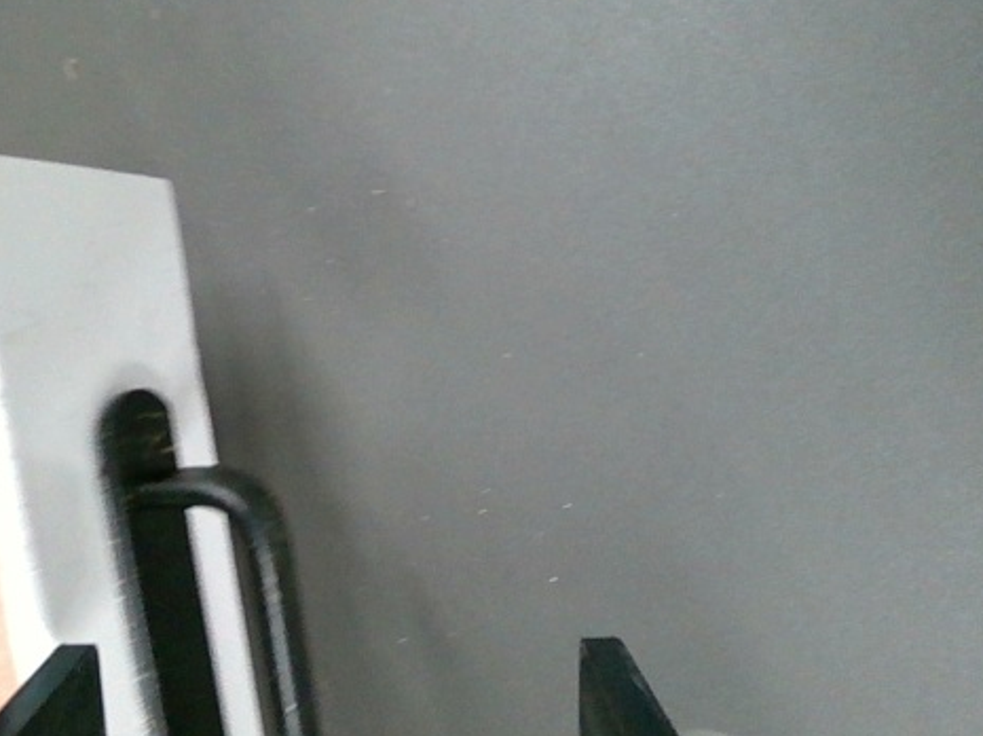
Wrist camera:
remaining end effector advance to the long black bar handle	0.03 meters
left-right and up-down from the gripper axis to the long black bar handle	Left 0.03 meters, up 0.04 meters
